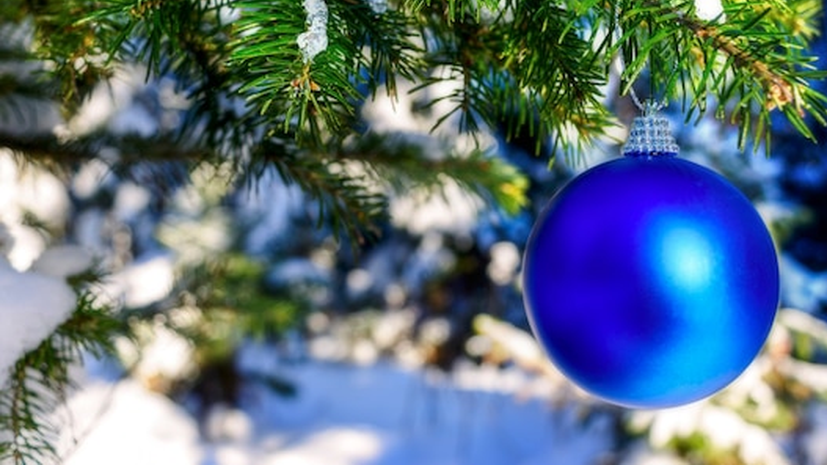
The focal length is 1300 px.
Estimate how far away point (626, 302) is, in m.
0.359
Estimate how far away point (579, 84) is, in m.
0.376
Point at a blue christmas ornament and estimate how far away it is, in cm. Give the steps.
Location: (652, 277)
Endpoints: (639, 120), (661, 406)
Apparent size = sqrt((661 - 639)**2 + (406 - 120)**2) = 287 px
Physical size ~ 8.0 cm
Depth = focal length * physical size / apparent size = 1300 * 8.0 / 287 = 36.2 cm
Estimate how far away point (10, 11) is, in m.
0.458
